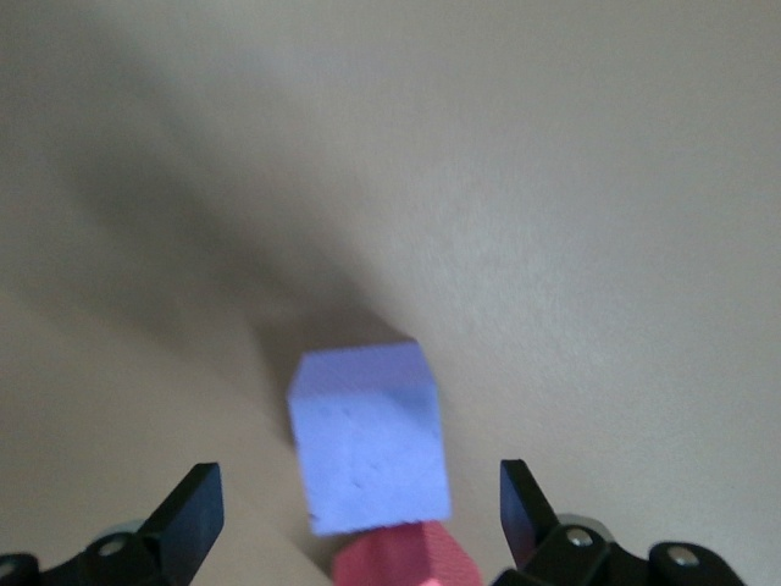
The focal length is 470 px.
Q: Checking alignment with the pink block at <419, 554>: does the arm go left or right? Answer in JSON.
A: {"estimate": "right"}
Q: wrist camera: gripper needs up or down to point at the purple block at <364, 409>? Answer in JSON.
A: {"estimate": "up"}
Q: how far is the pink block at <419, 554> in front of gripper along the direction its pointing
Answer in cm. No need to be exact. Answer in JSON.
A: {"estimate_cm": 5}
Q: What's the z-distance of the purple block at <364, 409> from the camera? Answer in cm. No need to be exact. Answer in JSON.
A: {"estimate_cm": 18}
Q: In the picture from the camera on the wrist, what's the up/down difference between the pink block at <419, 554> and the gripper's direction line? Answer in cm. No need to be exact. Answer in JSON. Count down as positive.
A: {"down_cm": 7}
